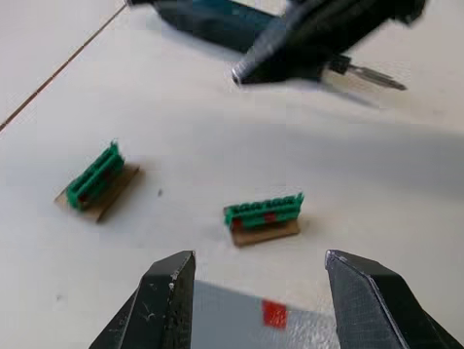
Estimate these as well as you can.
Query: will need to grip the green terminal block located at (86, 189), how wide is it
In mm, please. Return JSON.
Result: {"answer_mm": 17}
